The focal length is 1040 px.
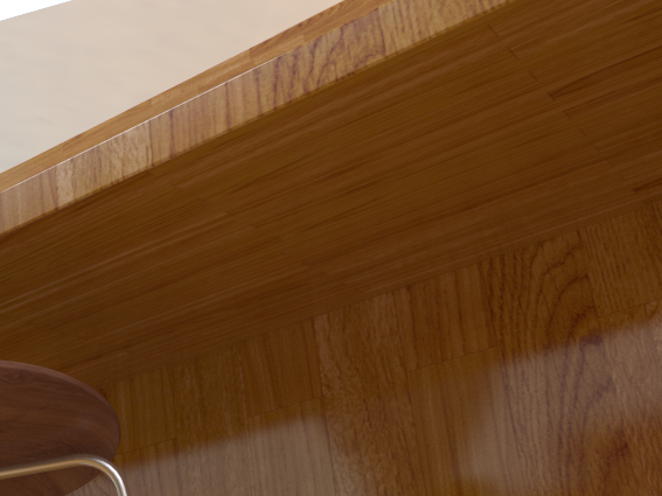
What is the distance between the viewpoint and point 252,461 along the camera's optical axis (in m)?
1.31

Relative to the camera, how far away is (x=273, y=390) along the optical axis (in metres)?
1.33

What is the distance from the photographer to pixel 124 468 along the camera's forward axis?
1421 millimetres

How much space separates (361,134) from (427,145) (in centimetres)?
7

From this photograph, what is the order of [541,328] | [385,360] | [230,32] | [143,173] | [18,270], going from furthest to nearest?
1. [230,32]
2. [385,360]
3. [541,328]
4. [18,270]
5. [143,173]

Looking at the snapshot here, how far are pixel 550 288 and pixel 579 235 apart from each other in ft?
0.22

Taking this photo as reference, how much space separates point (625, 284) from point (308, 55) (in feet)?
1.56

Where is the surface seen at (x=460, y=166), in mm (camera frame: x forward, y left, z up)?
(993, -122, 77)

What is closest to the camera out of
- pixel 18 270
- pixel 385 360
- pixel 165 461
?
pixel 18 270

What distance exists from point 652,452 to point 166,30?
5591 mm

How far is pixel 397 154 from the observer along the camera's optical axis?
95 centimetres

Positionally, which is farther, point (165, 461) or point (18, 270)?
point (165, 461)

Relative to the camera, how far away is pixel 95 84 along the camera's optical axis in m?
7.13

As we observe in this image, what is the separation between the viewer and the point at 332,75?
834 mm

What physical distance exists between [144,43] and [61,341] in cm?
543

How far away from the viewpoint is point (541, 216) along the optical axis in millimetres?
1127

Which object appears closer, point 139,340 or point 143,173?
point 143,173

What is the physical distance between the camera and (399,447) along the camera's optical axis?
121cm

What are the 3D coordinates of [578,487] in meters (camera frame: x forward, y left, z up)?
(1.09, -0.26, -0.25)

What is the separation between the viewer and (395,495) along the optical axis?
1196 millimetres

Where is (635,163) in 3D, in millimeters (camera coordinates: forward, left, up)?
(1040, -298, 82)

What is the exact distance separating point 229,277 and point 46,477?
0.98 ft

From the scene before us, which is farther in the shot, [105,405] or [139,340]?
[139,340]
